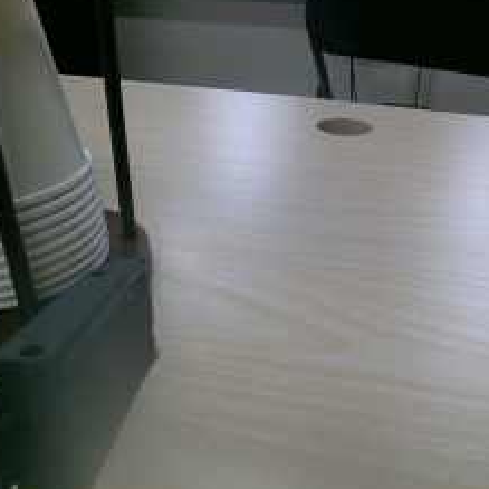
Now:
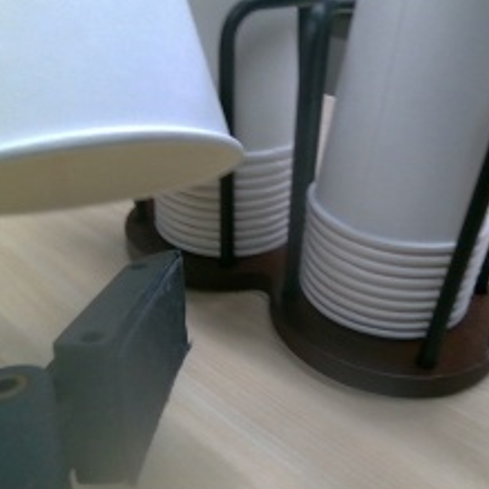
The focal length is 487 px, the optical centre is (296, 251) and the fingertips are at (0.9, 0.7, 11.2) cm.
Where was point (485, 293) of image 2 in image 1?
[135, 236]
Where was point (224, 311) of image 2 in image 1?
out of view
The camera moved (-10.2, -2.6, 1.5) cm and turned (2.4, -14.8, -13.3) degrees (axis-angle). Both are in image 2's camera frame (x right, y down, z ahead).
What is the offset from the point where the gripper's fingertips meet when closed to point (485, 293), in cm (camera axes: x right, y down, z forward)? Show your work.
In image 1: (135, 236)
Lens distortion: small
Without the rotation = (135, 236) rotated by (-2.4, 14.8, 13.3) degrees = (270, 236)
Parallax in x = 270 - 485 = -215 px
Pixels from centre = 270 - 296 = -26 px
Depth = (focal length * move right - pixels from centre * move ahead) / parallax = (487 * (-10.2) - (-26) * 1.5) / (-215) = (-4967.4 - (-39)) / (-215) = -4928.4 / (-215) = 22.9 cm
Right of the camera = (x - centre x) * depth / focal length = (485 - 296) * 22.9 / 487 = 8.9 cm
Down from the camera = (y - centre y) * depth / focal length = (293 - 251) * 22.9 / 487 = 2.0 cm
From the fingertips = (right, down, depth) - fingertips = (8.9, 2.0, 22.9) - (0.9, 0.7, 11.2) = (8.0, 1.3, 11.7) cm
Would closing now pinch that exact spot? no
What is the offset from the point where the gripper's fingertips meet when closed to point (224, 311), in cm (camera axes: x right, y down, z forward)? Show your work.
In image 1: out of view, so can't triangulate
Depth ~ 21.9 cm
Right of the camera = (x - centre x) * depth / focal length = (224 - 296) * 21.9 / 487 = -3.2 cm
Down from the camera = (y - centre y) * depth / focal length = (311 - 251) * 21.9 / 487 = 2.7 cm
From the fingertips = (right, down, depth) - fingertips = (-3.2, 2.7, 21.9) - (0.9, 0.7, 11.2) = (-4.1, 2.0, 10.7) cm
Would closing now pinch that exact spot? no
